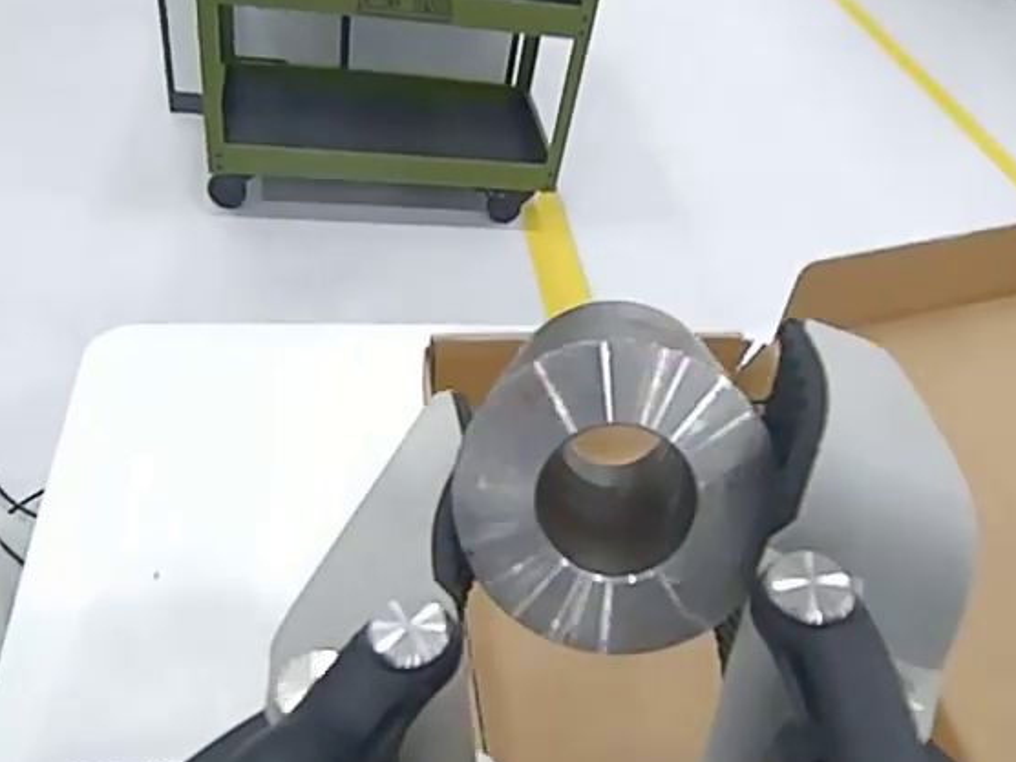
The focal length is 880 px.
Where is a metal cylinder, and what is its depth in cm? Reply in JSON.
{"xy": [594, 538], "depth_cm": 11.3}
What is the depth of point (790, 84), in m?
2.289
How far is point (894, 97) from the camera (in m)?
2.346
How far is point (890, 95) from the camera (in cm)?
234.3
